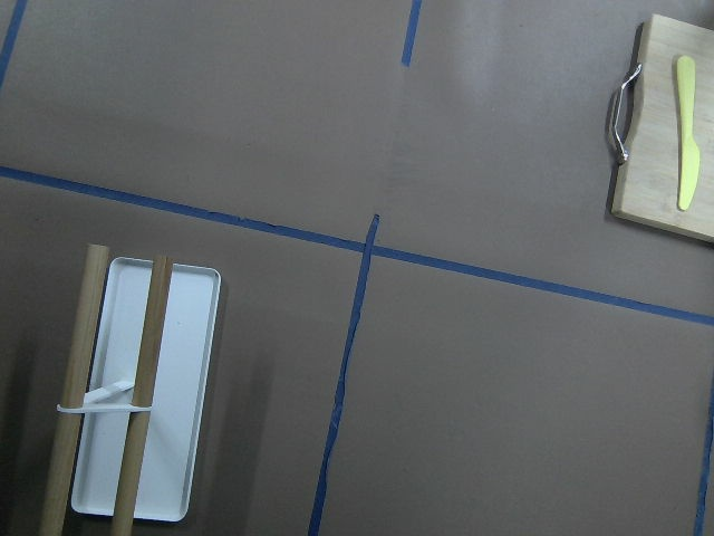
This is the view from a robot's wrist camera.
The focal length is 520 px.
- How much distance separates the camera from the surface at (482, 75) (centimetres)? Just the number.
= 57.2
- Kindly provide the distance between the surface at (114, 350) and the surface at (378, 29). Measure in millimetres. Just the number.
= 433
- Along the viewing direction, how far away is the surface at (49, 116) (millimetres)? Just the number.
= 524
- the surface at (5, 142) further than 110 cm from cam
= No
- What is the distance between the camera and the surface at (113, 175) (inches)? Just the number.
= 20.6
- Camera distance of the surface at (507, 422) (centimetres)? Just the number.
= 53.5
